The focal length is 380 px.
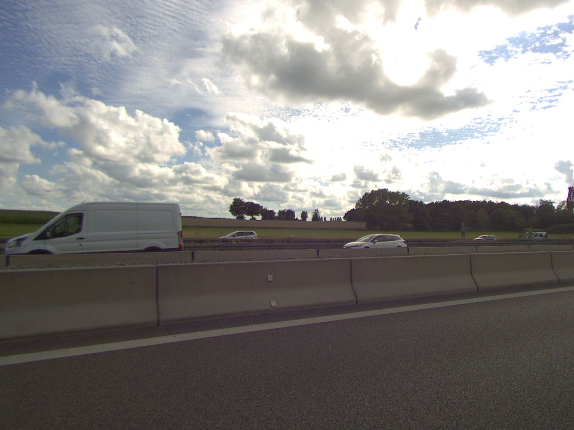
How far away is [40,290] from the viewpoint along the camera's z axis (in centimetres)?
509

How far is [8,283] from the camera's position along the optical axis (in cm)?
495

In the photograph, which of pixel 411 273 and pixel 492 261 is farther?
pixel 492 261

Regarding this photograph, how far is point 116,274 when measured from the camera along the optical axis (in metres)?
5.49

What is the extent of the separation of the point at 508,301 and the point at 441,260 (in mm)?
1670

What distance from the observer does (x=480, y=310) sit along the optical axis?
645 cm

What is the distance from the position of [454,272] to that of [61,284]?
300 inches

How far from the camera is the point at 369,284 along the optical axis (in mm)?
7458

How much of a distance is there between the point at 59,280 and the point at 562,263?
12404 mm

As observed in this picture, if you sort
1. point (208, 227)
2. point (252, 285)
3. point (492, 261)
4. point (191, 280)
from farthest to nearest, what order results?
point (208, 227) > point (492, 261) > point (252, 285) > point (191, 280)

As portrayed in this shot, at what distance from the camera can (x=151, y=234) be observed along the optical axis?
1399cm

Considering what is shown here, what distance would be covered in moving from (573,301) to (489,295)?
1.51 metres

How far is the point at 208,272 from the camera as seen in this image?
609cm

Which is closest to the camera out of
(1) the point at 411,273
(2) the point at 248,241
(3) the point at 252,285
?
(3) the point at 252,285

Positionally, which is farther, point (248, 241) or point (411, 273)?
point (248, 241)

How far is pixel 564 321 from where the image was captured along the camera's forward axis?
5.63m

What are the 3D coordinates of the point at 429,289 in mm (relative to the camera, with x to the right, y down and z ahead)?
(3065, 1535, 8016)

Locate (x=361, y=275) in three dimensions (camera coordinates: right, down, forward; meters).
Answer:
(1.45, 1.13, 7.39)

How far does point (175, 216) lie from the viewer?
14.4 metres

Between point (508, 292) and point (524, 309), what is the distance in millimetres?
1755

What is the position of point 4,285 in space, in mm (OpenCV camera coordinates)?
(-3469, 834, 4952)

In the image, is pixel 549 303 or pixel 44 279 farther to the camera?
pixel 549 303

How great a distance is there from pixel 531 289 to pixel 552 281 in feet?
5.96
